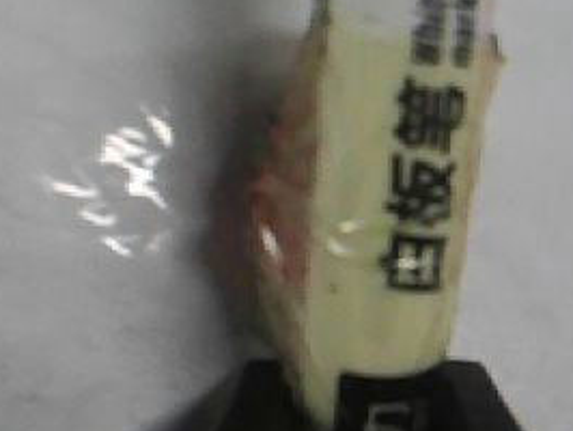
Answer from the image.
For the point at [358, 313] and the point at [524, 192], which is farther from the camera? Tell me briefly.
=> the point at [524, 192]
How far does the camera sit from the point at [238, 427]? Answer in a sentence.
=> Its depth is about 0.098 m.
Give me the range from the camera to the point at [328, 1]. Tell me briefly.
=> Depth: 0.094 m.
